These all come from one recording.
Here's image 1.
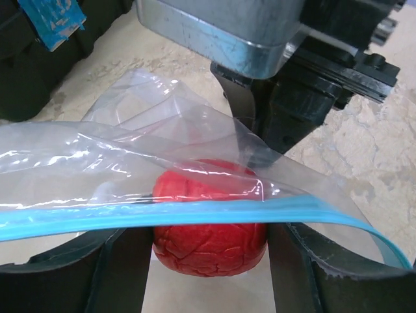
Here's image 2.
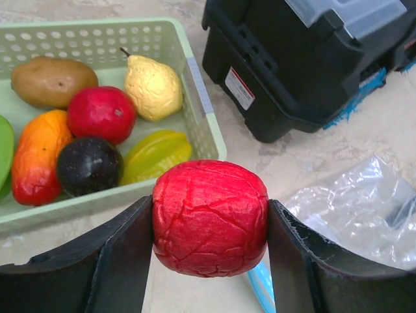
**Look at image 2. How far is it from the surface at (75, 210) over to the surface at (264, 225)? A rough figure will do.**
~10in

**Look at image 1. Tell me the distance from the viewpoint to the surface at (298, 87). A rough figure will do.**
~4in

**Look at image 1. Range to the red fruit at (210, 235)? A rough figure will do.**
~5in

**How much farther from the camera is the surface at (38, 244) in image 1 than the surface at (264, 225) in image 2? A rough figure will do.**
5in

